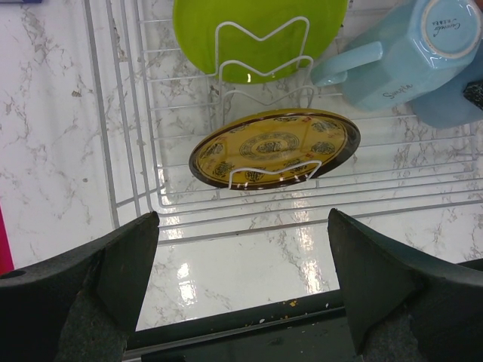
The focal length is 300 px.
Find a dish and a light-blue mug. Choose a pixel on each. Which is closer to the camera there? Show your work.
Dish: at (272, 141), depth: about 26.3 cm
Light-blue mug: at (425, 41), depth: about 20.9 cm
Compare the depths: 20.9 < 26.3
Closer: light-blue mug
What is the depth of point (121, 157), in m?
0.329
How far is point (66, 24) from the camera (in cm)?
31.2
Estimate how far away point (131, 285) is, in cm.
11.4
